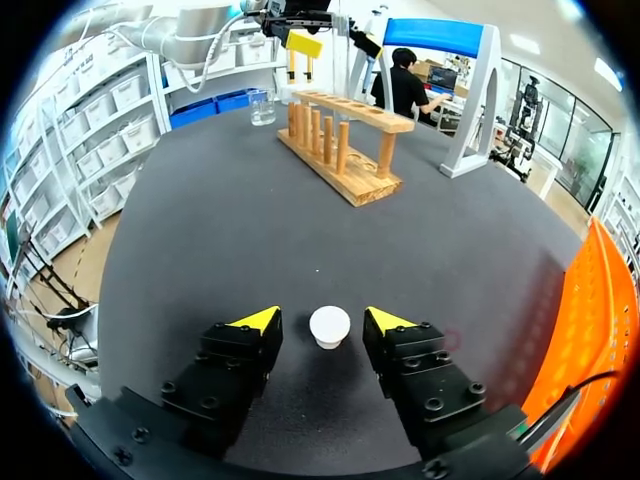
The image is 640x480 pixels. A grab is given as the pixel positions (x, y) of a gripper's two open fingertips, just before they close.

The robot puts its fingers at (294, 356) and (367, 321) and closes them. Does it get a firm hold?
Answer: Yes

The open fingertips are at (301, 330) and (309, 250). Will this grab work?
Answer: No

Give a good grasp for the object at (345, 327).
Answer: [[294, 330], [364, 334]]

